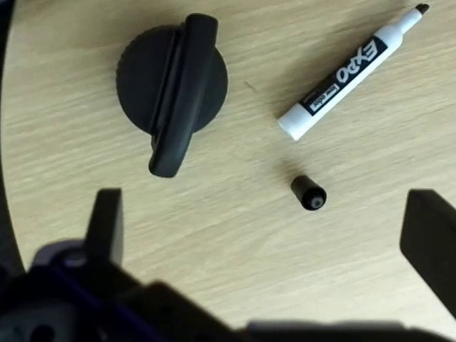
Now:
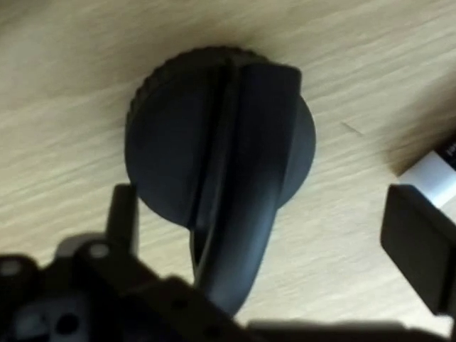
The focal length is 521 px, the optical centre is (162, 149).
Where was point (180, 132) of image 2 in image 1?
[152, 66]
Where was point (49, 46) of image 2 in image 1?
[77, 15]
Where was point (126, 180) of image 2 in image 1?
[113, 108]
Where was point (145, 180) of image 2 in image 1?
[128, 99]
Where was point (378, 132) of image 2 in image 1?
[265, 89]
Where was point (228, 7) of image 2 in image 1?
[181, 3]
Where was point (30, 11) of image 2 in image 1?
out of view
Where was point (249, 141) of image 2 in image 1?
[191, 52]
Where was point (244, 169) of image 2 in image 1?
[188, 67]
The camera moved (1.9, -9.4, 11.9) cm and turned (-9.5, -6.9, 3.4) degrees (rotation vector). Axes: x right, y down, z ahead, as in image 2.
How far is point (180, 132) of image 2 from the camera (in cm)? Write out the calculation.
Same point in image 1: (152, 66)
Lens distortion: small
Corrected for the turn = (152, 66) rotated by (9.5, 6.9, -3.4) degrees = (208, -28)
Parallax in y = -28 - 132 = -160 px
Pixels from centre = -28 - 149 = -177 px
Depth = (focal length * move down - pixels from centre * move ahead) / parallax = (521 * (-9.4) - (-177) * 11.9) / (-160) = (-4897.4 - (-2106.3)) / (-160) = -2791.1 / (-160) = 17.4 cm
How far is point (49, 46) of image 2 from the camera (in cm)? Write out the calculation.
Same point in image 1: (77, 15)
Lens distortion: small
Corrected for the turn = (77, 15) rotated by (9.5, 6.9, -3.4) degrees = (127, -76)
Parallax in y = -76 - 46 = -122 px
Pixels from centre = -76 - 149 = -225 px
Depth = (focal length * move down - pixels from centre * move ahead) / parallax = (521 * (-9.4) - (-225) * 11.9) / (-122) = (-4897.4 - (-2677.5)) / (-122) = -2219.9 / (-122) = 18.2 cm
